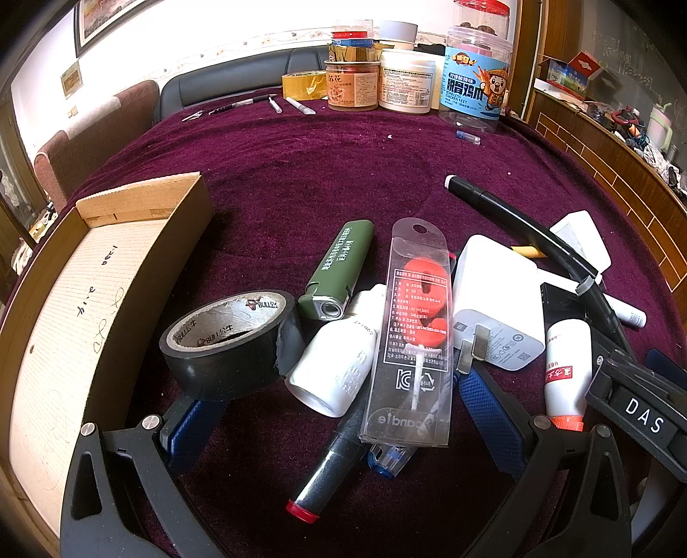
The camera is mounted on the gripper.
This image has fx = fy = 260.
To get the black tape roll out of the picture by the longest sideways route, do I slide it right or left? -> right
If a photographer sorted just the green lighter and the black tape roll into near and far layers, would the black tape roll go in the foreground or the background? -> the foreground
